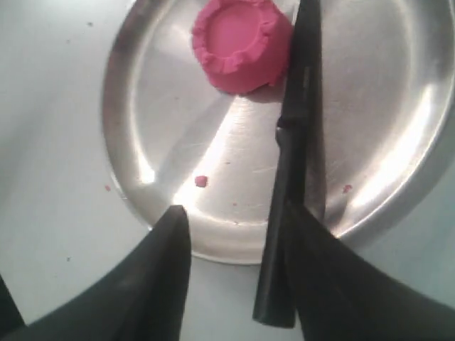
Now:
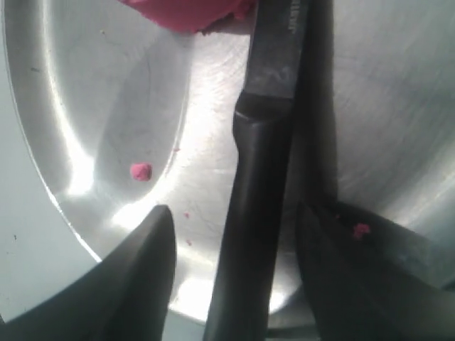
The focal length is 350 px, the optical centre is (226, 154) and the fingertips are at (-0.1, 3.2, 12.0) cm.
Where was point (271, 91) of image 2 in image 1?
[296, 115]
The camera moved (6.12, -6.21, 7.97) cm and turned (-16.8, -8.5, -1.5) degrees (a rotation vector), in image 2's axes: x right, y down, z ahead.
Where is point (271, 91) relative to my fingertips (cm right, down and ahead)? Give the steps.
Same point in image 1: (296, 115)
Lens distortion: small
Corrected for the turn = (296, 115) rotated by (16.8, 8.5, 1.5) degrees = (363, 3)
Disparity in x = 363 - 271 = 92 px
Pixels from centre = 363 - 226 = 137 px
Depth = (focal length · move right - pixels from centre · move ahead) / disparity = (350 · 6.12 - 137 · 7.97) / 92 = (2142 - 1091.89) / 92 = 1050.11 / 92 = 11.4 cm
Right of the camera = (x - centre x) · depth / focal length = (271 - 226) · 11.4 / 350 = 1.5 cm
Down from the camera = (y - centre y) · depth / focal length = (91 - 154) · 11.4 / 350 = -2.1 cm
Offset = (right, down, depth) - fingertips = (1.5, -2.1, 11.4) - (-0.1, 3.2, 12.0) = (1.6, -5.3, -0.6) cm
Between the fingers? no
